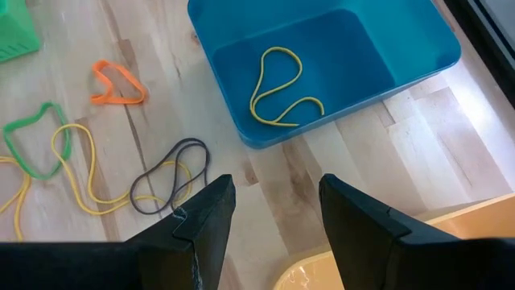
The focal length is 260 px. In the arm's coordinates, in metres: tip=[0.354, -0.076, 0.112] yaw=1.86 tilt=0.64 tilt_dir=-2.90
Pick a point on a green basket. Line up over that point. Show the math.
Green basket: at (18, 39)
Where the gripper would land: (263, 204)
Gap right in the image ≈ -0.209 m
Gap up in the image ≈ 0.133 m
Image right, in the arm's axes = (cos(yaw), sin(yaw)) = (cos(1.86), sin(1.86)) = (-0.285, 0.958)
Image up, in the arm's axes = (-sin(yaw), cos(yaw)) = (-0.958, -0.285)
Move = gap right * image right + gap up * image up = -0.209 * (-0.285, 0.958) + 0.133 * (-0.958, -0.285) = (-0.068, -0.238) m
Target = tip + move = (0.354, -0.076) + (-0.068, -0.238) = (0.286, -0.314) m
Length of the move = sqrt((-0.068)^2 + (-0.238)^2) = 0.248 m
Already lined up (within 0.02 m)? 0.248 >= 0.02, so no
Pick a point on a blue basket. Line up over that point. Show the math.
Blue basket: at (371, 45)
Where the gripper would land: (263, 204)
Gap right in the image ≈ 0.113 m
Gap up in the image ≈ 0.158 m
Image right, in the arm's axes = (cos(yaw), sin(yaw)) = (cos(1.86), sin(1.86)) = (-0.285, 0.958)
Image up, in the arm's axes = (-sin(yaw), cos(yaw)) = (-0.958, -0.285)
Move = gap right * image right + gap up * image up = 0.113 * (-0.285, 0.958) + 0.158 * (-0.958, -0.285) = (-0.184, 0.063) m
Target = tip + move = (0.354, -0.076) + (-0.184, 0.063) = (0.170, -0.013) m
Length of the move = sqrt((-0.184)^2 + 0.063^2) = 0.194 m
Already lined up (within 0.02 m)? 0.194 >= 0.02, so no
